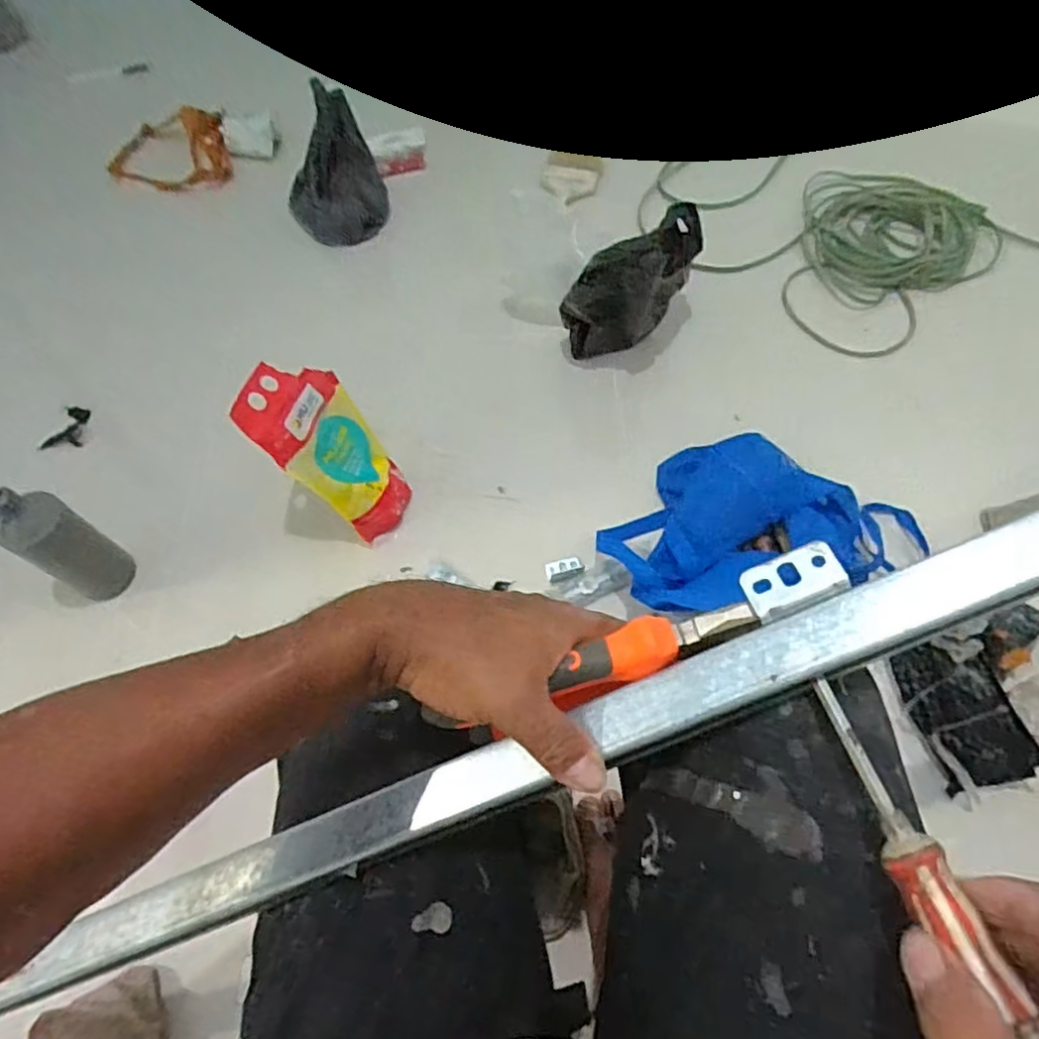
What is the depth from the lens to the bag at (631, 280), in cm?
95.3
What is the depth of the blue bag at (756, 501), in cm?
84.8
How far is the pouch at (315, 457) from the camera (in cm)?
81.9
